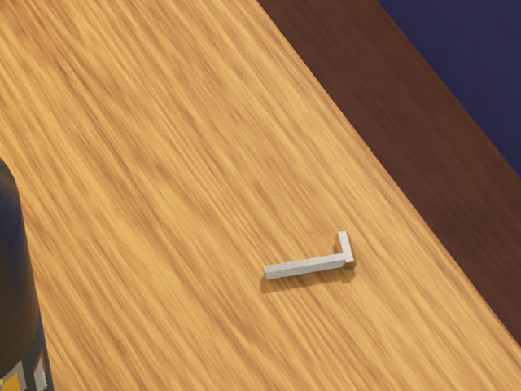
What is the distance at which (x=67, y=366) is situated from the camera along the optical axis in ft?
3.630

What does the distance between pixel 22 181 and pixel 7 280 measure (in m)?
0.303

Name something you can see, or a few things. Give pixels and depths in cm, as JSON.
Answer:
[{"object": "hex key", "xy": [317, 263], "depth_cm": 113.3}]

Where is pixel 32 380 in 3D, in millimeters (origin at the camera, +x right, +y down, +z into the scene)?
(-100, 81, 947)

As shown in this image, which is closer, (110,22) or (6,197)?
(6,197)

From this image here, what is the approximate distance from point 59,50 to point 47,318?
0.184 meters

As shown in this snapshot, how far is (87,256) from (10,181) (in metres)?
0.269

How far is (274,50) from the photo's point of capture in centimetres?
123.2

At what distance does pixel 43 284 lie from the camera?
44.77 inches

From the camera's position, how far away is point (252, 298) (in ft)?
3.706

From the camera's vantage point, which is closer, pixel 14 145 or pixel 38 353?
pixel 38 353

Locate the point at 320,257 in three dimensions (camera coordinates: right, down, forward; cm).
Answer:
(3.2, 3.3, 113.6)

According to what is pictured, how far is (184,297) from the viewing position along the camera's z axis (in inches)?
44.51

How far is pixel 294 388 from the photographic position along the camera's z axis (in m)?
1.096

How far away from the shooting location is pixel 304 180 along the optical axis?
3.857 ft

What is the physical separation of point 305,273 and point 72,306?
124mm

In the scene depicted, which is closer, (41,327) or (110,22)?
(41,327)

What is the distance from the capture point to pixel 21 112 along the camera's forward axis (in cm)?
120.8
